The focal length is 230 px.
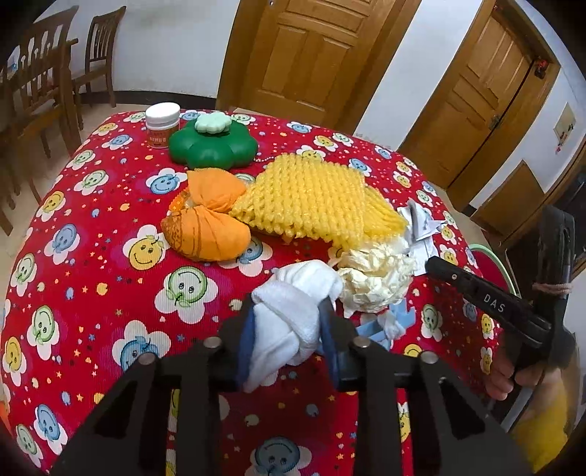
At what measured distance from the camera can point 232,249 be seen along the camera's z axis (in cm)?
13.7

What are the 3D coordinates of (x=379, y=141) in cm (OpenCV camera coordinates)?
(62.8, -71.7, 139.4)

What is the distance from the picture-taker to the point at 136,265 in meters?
0.127

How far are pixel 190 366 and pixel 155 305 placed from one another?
3.00 inches

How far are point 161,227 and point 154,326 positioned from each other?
66 millimetres

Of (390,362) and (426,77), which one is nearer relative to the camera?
(390,362)

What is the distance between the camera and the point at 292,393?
0.112 meters

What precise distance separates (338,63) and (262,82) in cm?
55.7

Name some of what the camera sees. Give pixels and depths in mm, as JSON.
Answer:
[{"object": "pale blue scrap", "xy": [385, 326], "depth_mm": 127}]

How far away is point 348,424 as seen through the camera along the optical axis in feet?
0.341

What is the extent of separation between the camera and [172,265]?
0.137 m

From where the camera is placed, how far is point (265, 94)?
1.395 metres

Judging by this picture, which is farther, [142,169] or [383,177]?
[383,177]

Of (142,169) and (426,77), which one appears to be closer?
(142,169)

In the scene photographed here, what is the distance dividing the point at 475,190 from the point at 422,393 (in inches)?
88.89

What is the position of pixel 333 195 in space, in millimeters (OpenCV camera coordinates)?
(29, -32, 150)

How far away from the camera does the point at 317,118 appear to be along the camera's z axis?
4.952 ft

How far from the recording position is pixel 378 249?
0.491 feet
